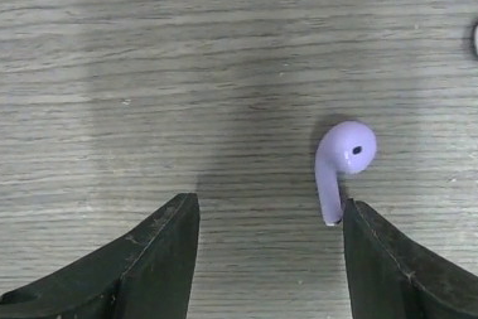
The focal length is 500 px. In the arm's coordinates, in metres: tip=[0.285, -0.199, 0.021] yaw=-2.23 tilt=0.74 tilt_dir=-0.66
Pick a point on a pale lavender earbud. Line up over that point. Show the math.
Pale lavender earbud: at (346, 150)
Where the gripper would land: (267, 202)
Gap right in the picture ≈ 0.022 m
Gap up in the picture ≈ 0.019 m
Picture right, in the arm's axes = (cos(yaw), sin(yaw)) = (cos(-2.23), sin(-2.23)) = (-0.612, -0.790)
Picture up, in the arm's axes = (-sin(yaw), cos(yaw)) = (0.790, -0.612)
Move = gap right × picture right + gap up × picture up = 0.022 × (-0.612, -0.790) + 0.019 × (0.790, -0.612) = (0.002, -0.029) m
New position = tip + move = (0.285, -0.199) + (0.002, -0.029) = (0.287, -0.228) m
Distance to move = √(0.002² + (-0.029)²) = 0.029 m
Already lined up (within 0.02 m)? 0.029 ≥ 0.02, so no
